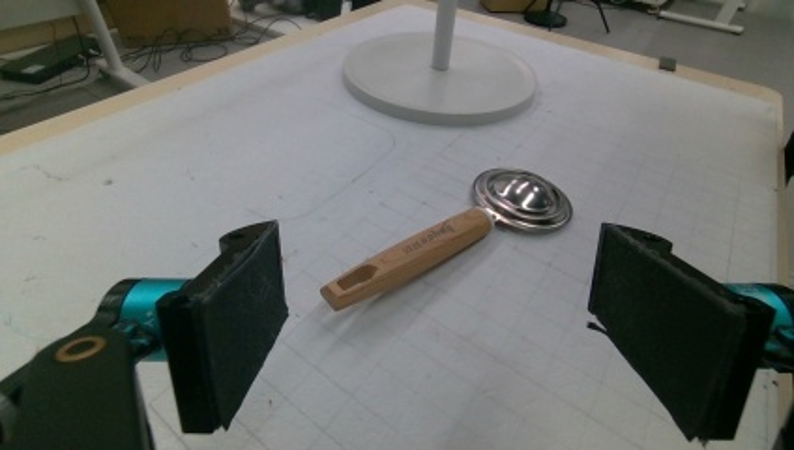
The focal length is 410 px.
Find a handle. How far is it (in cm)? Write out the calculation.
Location: (412, 257)
Opposite edges: (399, 243), (416, 276)
Size in the image = sqrt((416 - 399)^2 + (276 - 243)^2) = 37 px
Physical size ≈ 2.1 cm
Depth = focal length * physical size / size in the image = 410 * 2.1 / 37 = 23.3 cm
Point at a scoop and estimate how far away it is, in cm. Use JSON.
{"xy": [521, 201], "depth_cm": 29.1}
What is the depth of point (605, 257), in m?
0.10
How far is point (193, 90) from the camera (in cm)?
40.0
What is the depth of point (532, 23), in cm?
247.6
